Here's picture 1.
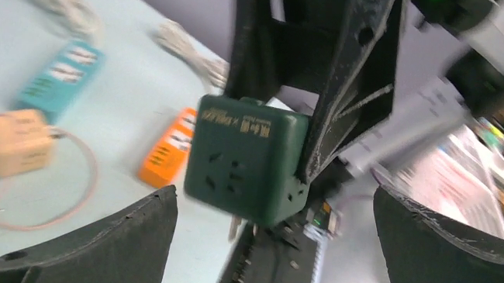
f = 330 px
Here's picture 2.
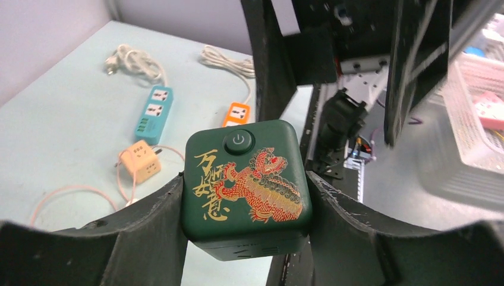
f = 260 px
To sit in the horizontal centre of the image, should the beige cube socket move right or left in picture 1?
right
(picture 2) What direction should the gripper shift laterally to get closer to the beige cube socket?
left
